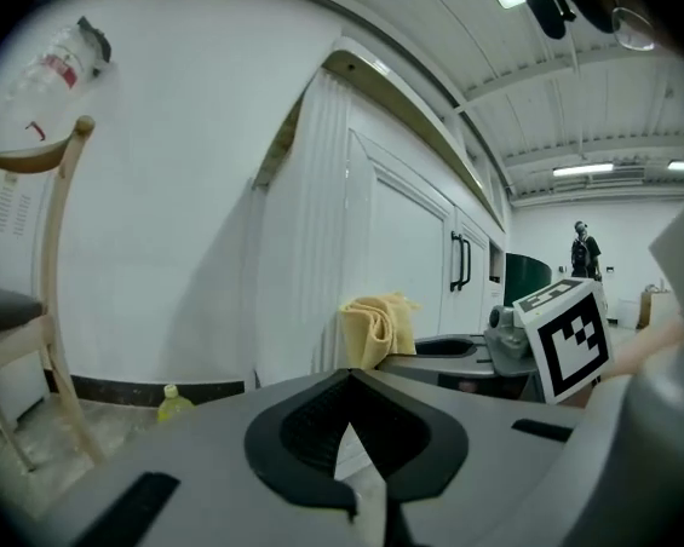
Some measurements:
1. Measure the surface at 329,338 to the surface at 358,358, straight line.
3.7 centimeters.
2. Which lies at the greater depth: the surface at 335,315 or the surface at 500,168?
The surface at 500,168.
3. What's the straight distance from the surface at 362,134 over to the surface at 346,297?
20.3 centimeters.
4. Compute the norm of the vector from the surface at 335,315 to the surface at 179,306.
55.6 centimeters.
